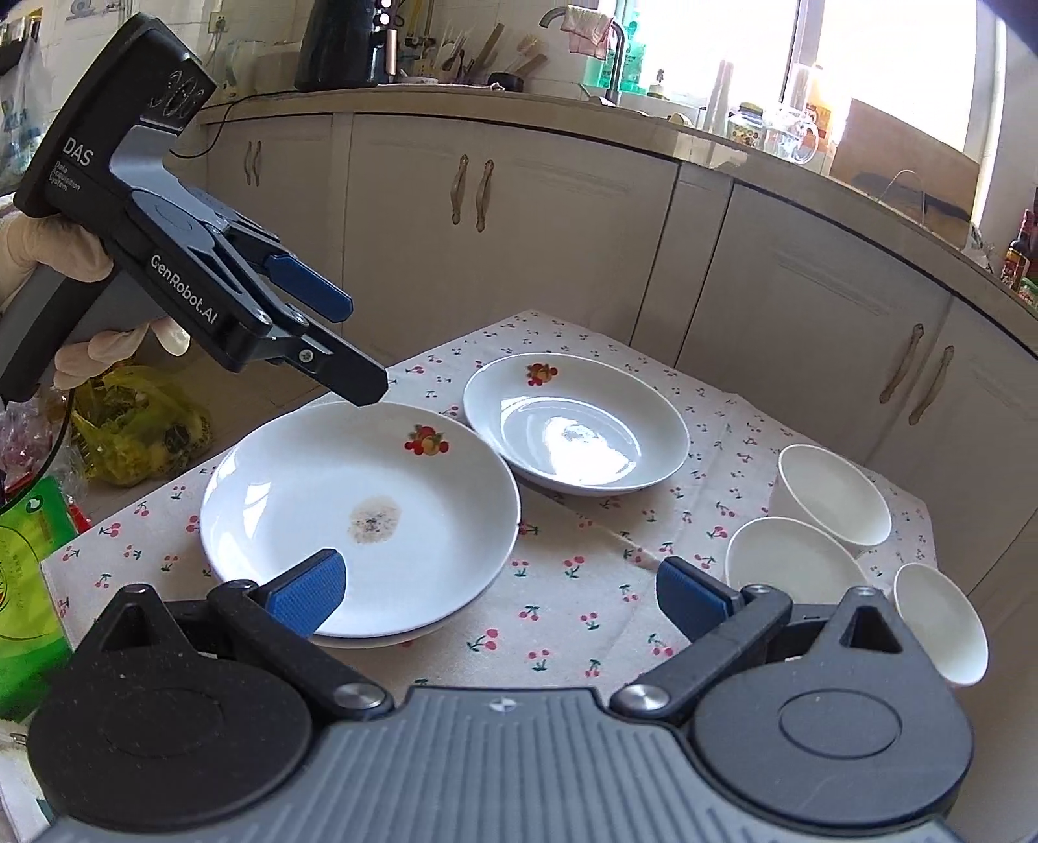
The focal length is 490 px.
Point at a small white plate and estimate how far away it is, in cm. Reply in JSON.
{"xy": [578, 425], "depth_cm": 40.6}
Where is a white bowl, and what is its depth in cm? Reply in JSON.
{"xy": [823, 490], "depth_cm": 33.7}
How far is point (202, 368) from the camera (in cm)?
135.1
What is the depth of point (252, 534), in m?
0.254
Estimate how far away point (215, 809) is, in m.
0.032
